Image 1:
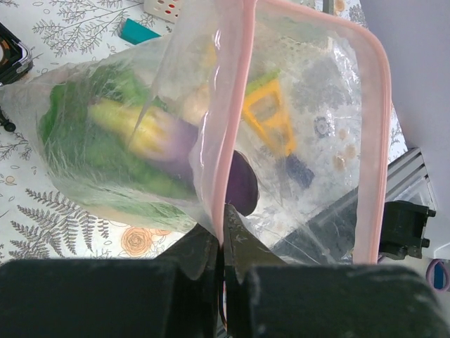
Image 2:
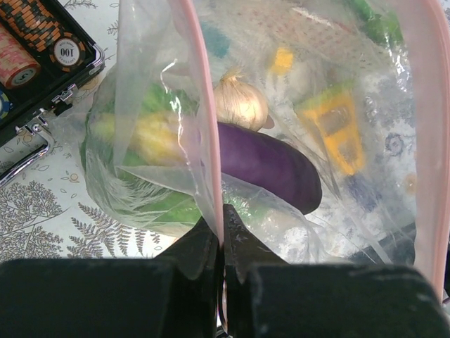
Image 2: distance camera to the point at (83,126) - 345 mm
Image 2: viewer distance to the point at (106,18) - 361 mm
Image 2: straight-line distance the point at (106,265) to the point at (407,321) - 32 mm
